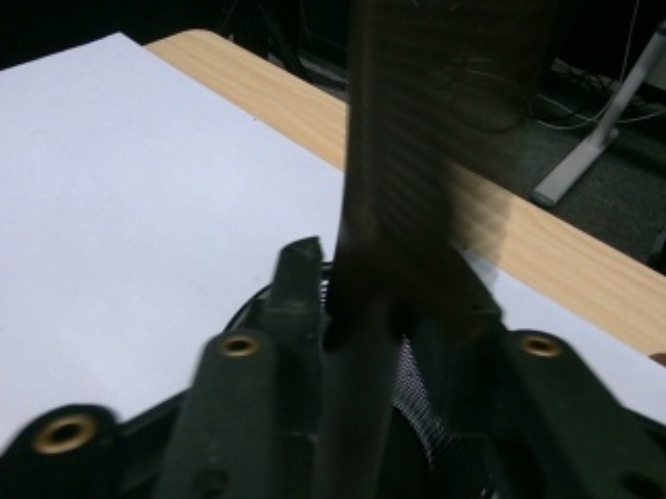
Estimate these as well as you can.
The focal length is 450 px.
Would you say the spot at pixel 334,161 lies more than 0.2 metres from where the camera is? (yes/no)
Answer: Yes.
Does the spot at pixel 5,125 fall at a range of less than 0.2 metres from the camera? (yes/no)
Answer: No.
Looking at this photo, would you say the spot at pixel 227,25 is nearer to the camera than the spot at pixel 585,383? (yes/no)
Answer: No.
